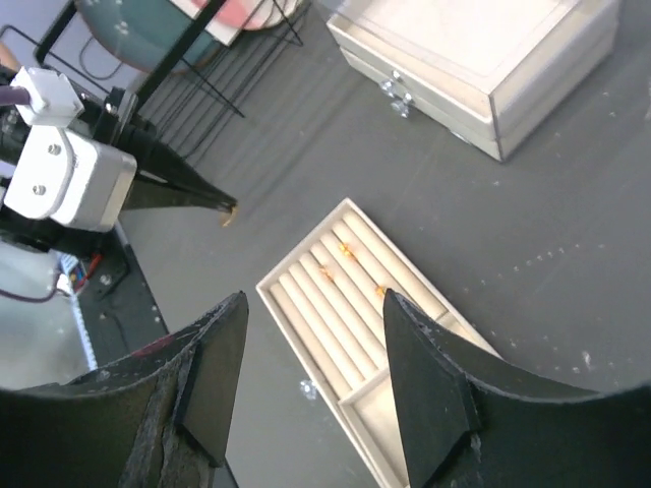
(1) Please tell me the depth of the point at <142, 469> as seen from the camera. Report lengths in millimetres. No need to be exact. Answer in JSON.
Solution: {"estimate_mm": 65}
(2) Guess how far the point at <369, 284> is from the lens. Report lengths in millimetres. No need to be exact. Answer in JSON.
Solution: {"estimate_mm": 371}
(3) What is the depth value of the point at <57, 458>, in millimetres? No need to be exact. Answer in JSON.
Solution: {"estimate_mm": 47}
